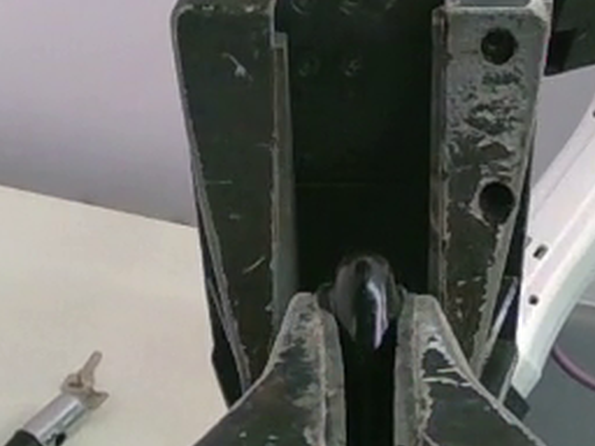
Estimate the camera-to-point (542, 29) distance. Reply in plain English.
Point (542, 29) sits about 196 millimeters away.
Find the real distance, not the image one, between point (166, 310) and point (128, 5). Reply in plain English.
Best guess: 245 millimeters.
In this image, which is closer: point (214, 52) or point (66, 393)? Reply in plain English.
I'd say point (214, 52).
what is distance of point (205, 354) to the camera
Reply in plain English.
719 millimeters.
